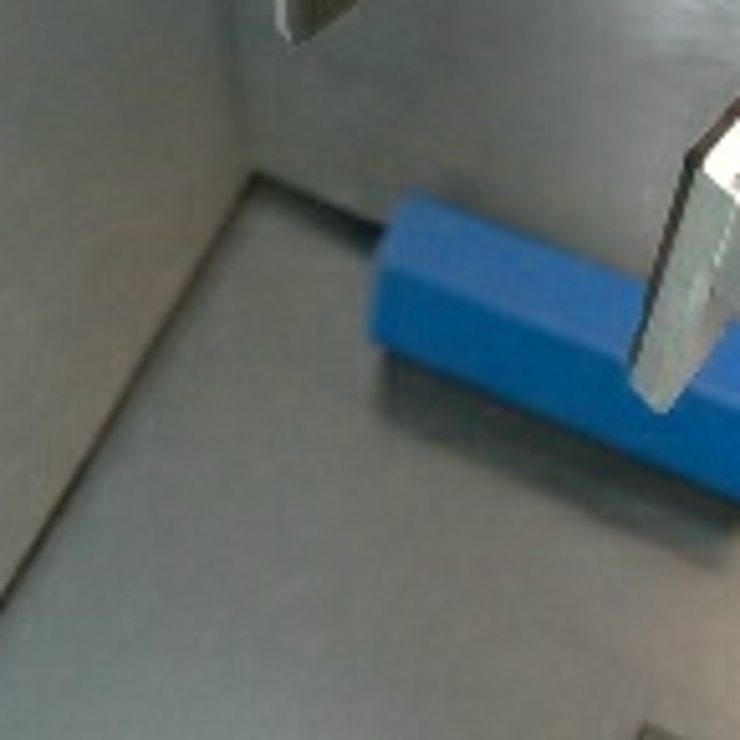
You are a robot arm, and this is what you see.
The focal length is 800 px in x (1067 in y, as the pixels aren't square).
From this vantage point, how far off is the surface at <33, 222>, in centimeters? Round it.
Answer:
about 29 centimeters
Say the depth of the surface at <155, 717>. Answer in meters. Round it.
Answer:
about 0.27 meters
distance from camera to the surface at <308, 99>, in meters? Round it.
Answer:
about 0.34 meters
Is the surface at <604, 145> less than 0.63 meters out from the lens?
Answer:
yes
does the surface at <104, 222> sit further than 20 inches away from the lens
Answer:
no
